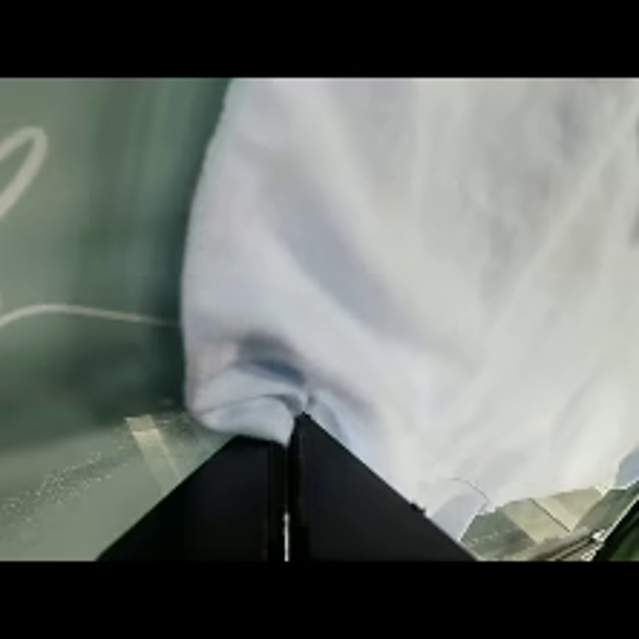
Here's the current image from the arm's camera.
<question>Checking: how far is the spot at (228, 107) from my camera right now?
(A) 6.1 cm
(B) 10.8 cm</question>
<answer>(B)</answer>
<question>I'd like the distance from the camera to the spot at (79, 128).
(A) 4.8 cm
(B) 9.6 cm
(C) 19.2 cm
(D) 2.4 cm</question>
<answer>(B)</answer>
<question>What's the distance from my viewpoint to the spot at (87, 320)?
(A) 11.5 cm
(B) 21.2 cm
(C) 72.1 cm
(D) 39.0 cm</question>
<answer>(A)</answer>
<question>How far off is the spot at (79, 133) from whoever took this picture?
(A) 17.7 cm
(B) 9.7 cm</question>
<answer>(B)</answer>
